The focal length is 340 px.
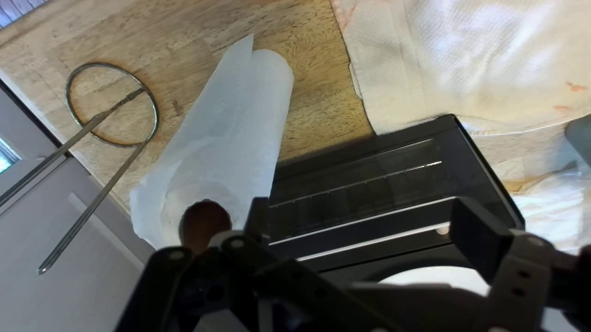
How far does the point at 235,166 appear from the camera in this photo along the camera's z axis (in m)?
0.209

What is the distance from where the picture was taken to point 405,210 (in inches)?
12.31

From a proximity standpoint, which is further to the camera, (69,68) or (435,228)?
(69,68)

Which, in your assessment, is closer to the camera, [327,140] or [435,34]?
[435,34]

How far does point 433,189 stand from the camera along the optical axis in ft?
1.209

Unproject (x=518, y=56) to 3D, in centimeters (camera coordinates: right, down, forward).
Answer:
(26.6, -13.5, 40.8)

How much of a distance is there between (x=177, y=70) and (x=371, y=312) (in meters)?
0.436

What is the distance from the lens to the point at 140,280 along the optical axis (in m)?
0.096

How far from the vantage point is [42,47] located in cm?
43.3

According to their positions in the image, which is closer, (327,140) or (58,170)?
(327,140)

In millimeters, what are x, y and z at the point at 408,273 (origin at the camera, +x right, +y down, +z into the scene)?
(106, 101, 322)

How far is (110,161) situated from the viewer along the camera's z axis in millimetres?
530

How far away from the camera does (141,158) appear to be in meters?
0.522

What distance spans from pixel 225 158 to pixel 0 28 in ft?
1.393

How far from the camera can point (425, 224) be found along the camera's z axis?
295mm

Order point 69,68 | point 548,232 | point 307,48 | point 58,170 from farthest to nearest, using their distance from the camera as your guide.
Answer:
point 58,170, point 548,232, point 69,68, point 307,48

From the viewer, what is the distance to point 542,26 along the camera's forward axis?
1.275 feet

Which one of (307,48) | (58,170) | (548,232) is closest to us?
(307,48)

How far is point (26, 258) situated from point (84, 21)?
54.13 inches

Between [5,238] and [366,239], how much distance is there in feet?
5.160

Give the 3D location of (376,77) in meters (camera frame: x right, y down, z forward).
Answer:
(0.100, -0.116, 0.431)

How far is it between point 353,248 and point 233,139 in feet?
0.523

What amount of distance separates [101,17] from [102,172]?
9.62 inches
